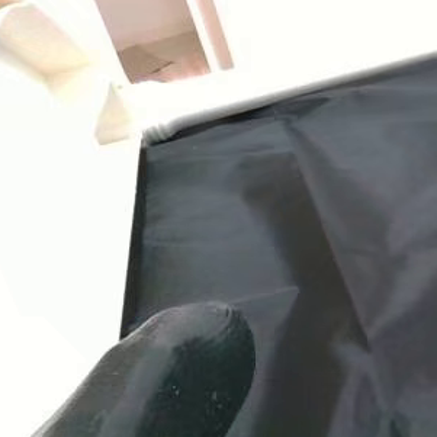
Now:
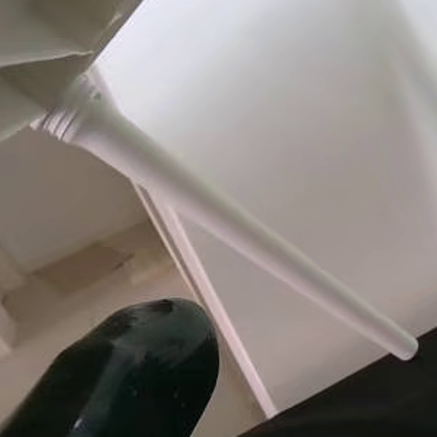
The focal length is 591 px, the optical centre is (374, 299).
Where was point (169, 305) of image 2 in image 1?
on the gripper
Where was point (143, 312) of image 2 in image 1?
on the gripper
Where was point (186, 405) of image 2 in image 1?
on the gripper
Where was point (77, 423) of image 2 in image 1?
on the gripper
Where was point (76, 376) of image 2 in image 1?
on the gripper
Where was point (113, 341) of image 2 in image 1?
on the gripper
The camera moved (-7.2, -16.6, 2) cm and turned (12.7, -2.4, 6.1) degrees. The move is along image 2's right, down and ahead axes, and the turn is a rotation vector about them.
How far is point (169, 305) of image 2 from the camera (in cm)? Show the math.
Match in image 1: it moves with the camera, so can't triangulate
Estimated depth ≈ 9.1 cm
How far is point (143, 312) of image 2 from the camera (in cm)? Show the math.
Match in image 1: it moves with the camera, so can't triangulate
Estimated depth ≈ 8.7 cm
